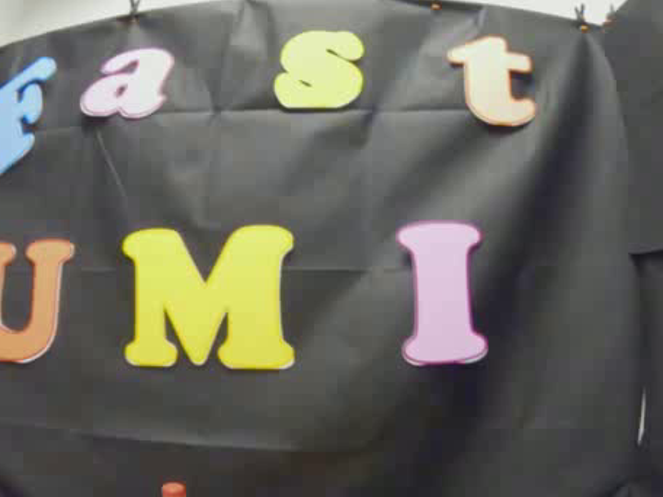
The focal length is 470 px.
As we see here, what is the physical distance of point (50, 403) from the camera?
859 millimetres

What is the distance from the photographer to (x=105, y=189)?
3.172ft

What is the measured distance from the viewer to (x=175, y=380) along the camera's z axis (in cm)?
88.4

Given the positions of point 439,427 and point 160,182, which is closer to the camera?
point 439,427

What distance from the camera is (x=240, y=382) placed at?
34.56 inches

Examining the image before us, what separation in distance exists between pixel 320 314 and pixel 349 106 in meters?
0.511

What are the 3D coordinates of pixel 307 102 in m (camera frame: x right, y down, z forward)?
(-0.062, -0.367, 0.981)

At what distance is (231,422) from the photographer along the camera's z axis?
0.855 meters

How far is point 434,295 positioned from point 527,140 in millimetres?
440

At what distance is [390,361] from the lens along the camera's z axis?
2.827 ft

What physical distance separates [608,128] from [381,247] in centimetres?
60.7

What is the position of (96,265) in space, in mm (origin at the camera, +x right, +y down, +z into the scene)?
(-522, 24, 941)

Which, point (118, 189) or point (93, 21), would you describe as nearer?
point (118, 189)

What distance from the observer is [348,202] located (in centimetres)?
94.4

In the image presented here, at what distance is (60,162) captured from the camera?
0.987 metres

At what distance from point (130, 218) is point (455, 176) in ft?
2.285

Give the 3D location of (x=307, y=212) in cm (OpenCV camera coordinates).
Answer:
(-4.9, -8.3, 94.2)

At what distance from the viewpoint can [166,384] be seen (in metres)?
0.882

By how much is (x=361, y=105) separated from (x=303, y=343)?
1.929 ft

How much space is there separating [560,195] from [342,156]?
466mm
